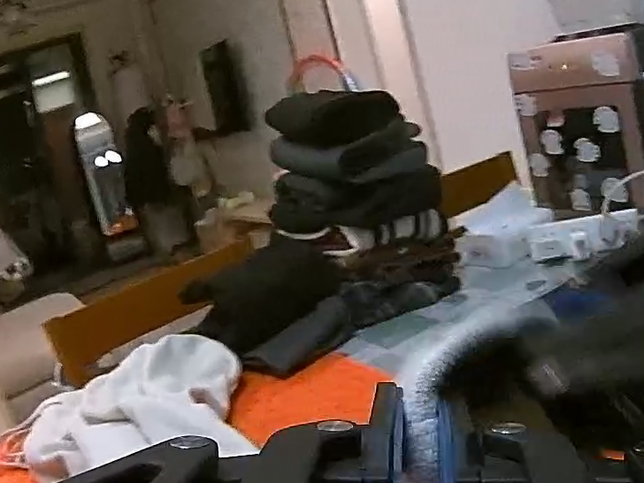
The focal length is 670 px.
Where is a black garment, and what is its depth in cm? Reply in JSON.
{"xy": [307, 118], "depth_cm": 98.8}
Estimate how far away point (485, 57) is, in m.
1.60
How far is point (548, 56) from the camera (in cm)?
116.2
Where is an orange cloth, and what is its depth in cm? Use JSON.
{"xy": [337, 386], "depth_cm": 85.1}
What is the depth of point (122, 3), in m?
5.38
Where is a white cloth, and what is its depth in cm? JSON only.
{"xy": [66, 441], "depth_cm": 66.2}
